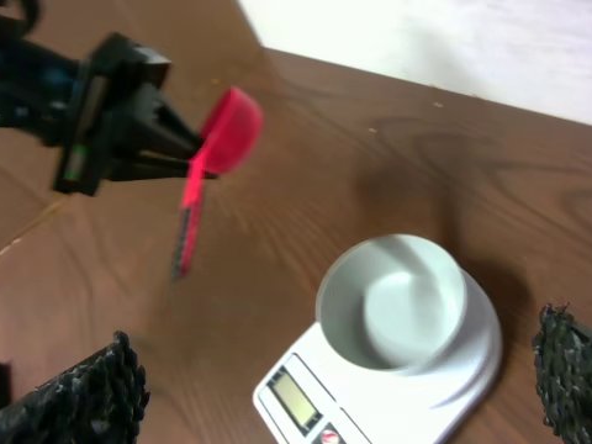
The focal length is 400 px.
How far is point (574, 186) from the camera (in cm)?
40.7
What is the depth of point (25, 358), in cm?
58.0
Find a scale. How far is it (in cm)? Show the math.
Pixel: (327, 401)
Opposite edges: (265, 421), (501, 339)
Apparent span = √((501 - 265)² + (421 - 339)²) = 250 px
Physical span ≈ 21.9 cm
Distance from the camera = focal length · physical span / apparent span = 400 · 21.9 / 250 = 35.0 cm
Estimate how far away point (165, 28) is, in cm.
83.8
